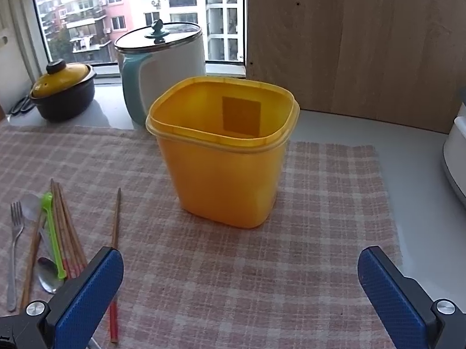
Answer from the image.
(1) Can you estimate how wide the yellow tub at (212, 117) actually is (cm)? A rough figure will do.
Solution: approximately 14 centimetres
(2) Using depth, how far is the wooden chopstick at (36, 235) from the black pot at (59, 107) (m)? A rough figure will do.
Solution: approximately 0.31 metres
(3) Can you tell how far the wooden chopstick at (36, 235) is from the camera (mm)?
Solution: approximately 309 millimetres
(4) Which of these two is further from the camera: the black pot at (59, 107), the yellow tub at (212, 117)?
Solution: the black pot
